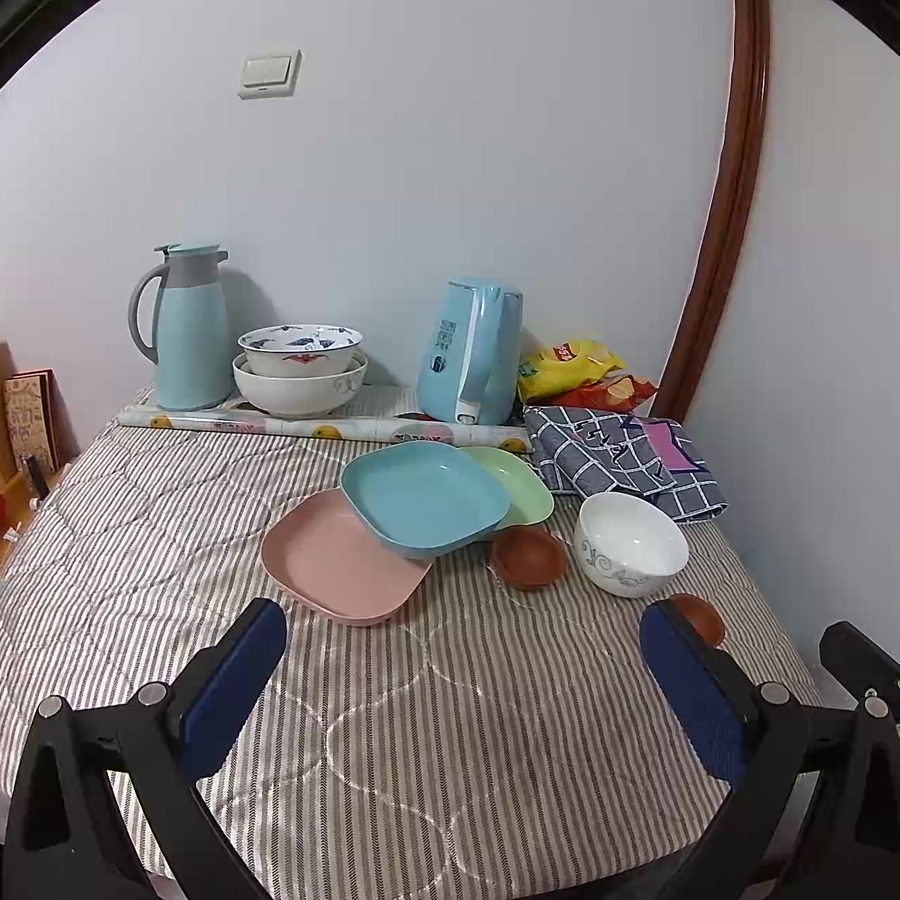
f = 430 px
| width across the blue kettle located at 469,370 | 0.127 m |
| more distant: the blue kettle located at 469,370 or the white bowl located at 630,548 | The blue kettle |
| distance from camera to the pink plate located at 318,551 | 0.376 m |
